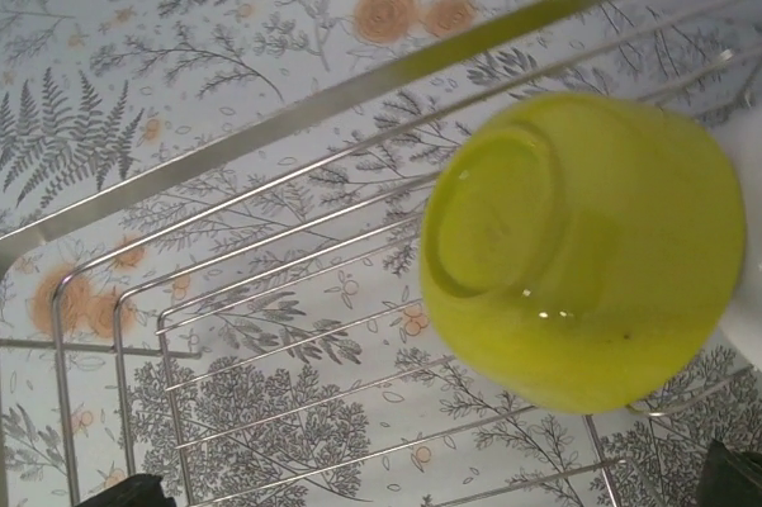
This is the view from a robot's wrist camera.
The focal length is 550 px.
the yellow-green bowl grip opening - 99 mm
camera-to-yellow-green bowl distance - 147 mm
